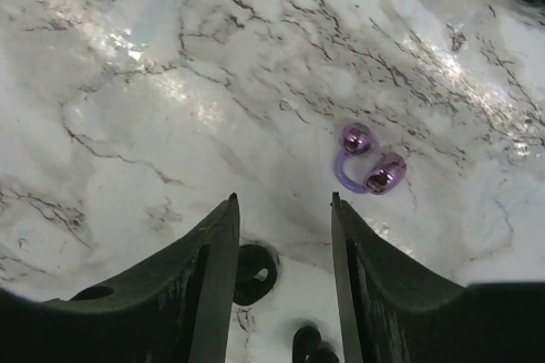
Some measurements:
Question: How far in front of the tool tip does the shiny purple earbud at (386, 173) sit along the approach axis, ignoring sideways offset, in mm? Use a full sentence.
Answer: The approach depth from the fingertips to the shiny purple earbud at (386, 173) is about 22mm.

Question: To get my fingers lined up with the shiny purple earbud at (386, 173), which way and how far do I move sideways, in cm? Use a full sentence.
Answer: The lateral move that lines the hand up with the shiny purple earbud at (386, 173) is 3.9cm right.

